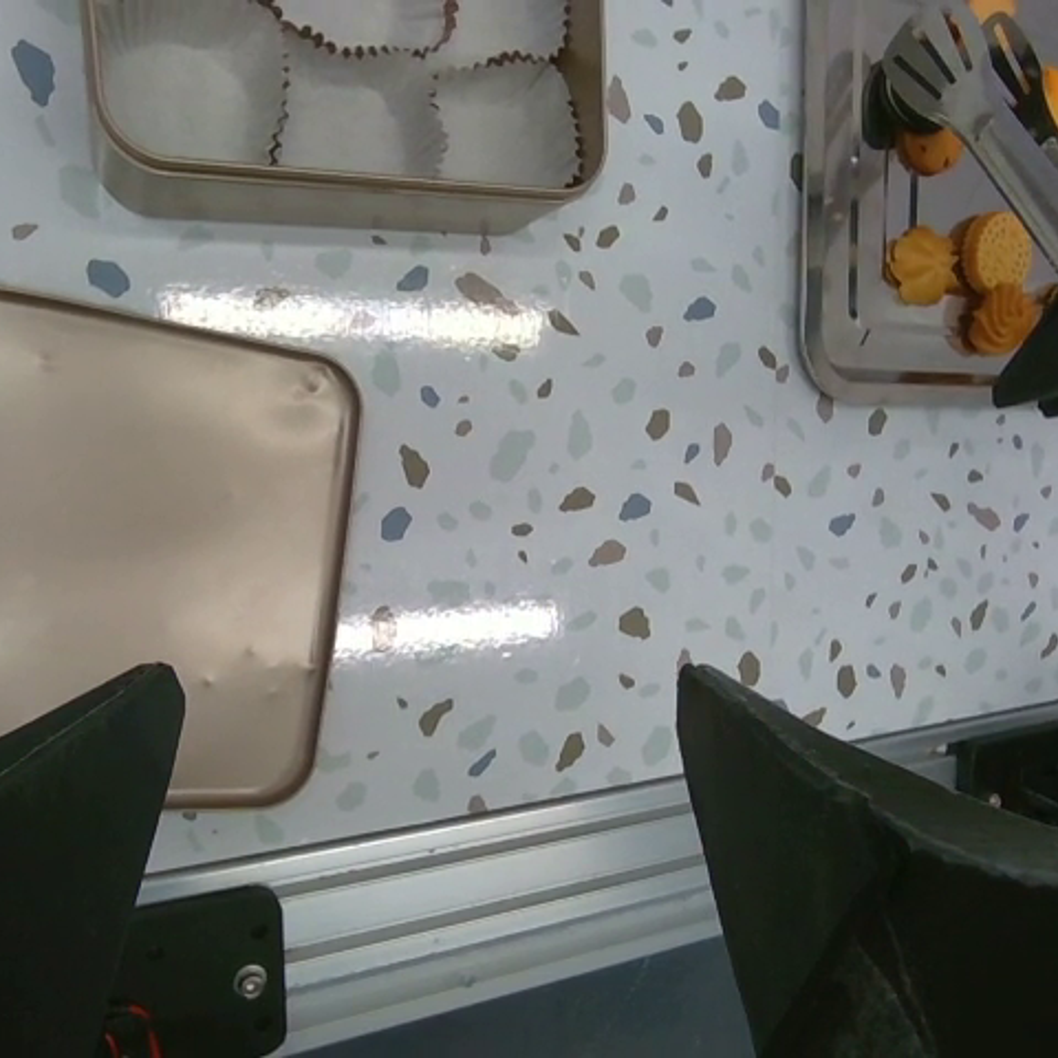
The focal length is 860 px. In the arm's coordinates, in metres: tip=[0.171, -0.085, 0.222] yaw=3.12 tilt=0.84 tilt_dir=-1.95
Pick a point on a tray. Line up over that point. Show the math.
Tray: pixel (54, 494)
Going straight down, the gripper lands at: (249, 560)
Offset right in the picture ≈ -0.071 m
Offset up in the picture ≈ 0.026 m
Picture right, in the arm's axes = (cos(yaw), sin(yaw)) = (cos(3.12), sin(3.12)) = (-1.000, 0.022)
Picture up, in the arm's axes = (-sin(yaw), cos(yaw)) = (-0.022, -1.000)
Move = offset right · picture right + offset up · picture up = -0.071 · (-1.000, 0.022) + 0.026 · (-0.022, -1.000) = (0.070, -0.028) m
New position = tip + move = (0.171, -0.085) + (0.070, -0.028) = (0.241, -0.113) m
Distance to move = √(0.070² + (-0.028)²) = 0.075 m
Already lined up (within 0.02 m)? 0.075 ≥ 0.02, so no
